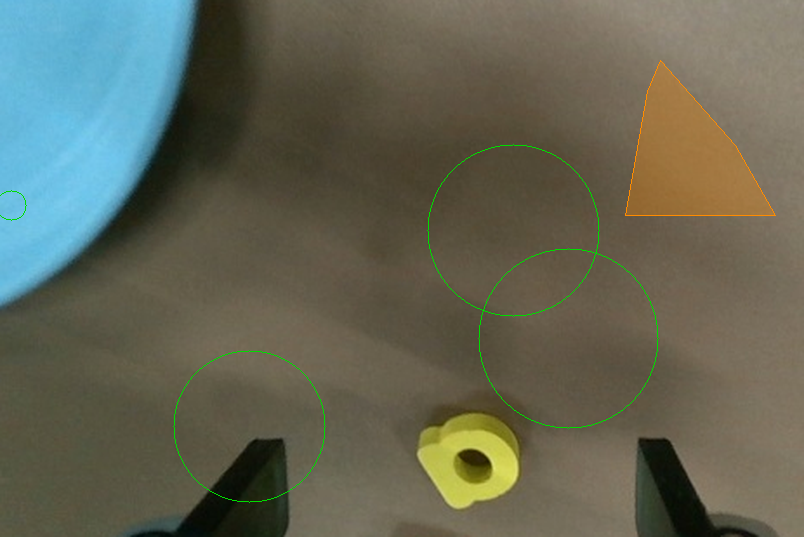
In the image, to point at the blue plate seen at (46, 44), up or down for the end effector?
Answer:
up
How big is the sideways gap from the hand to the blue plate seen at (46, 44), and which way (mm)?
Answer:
left by 91
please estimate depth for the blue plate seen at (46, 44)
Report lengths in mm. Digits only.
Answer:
148
